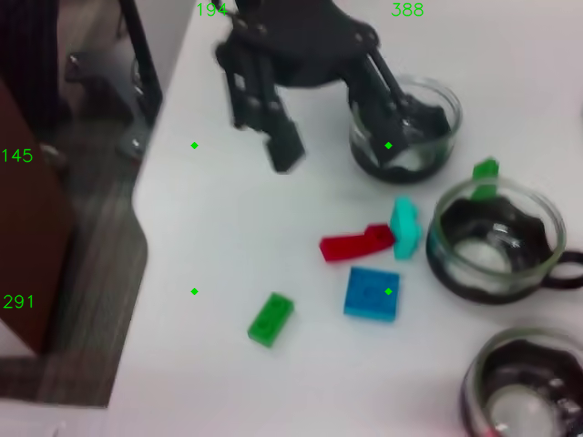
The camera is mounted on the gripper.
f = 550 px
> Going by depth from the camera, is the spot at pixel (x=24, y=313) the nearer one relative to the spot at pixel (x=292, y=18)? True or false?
False.
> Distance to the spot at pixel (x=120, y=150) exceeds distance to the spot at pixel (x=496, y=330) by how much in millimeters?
1049 millimeters.
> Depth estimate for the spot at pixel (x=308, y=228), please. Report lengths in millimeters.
396 millimeters.
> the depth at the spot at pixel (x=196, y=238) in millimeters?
394 millimeters.
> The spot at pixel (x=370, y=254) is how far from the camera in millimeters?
379 millimeters.
